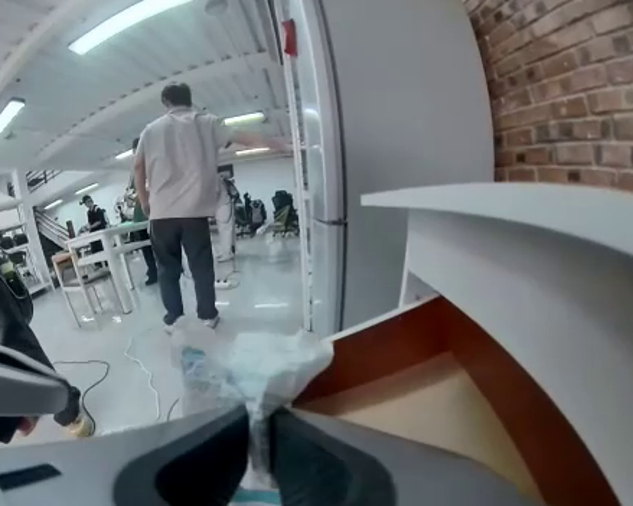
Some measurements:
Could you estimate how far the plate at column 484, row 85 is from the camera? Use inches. I can't tell, because I don't see any plate.
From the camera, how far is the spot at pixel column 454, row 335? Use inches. Roughly 10 in from the viewpoint.
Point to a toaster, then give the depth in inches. I can't see the toaster here.
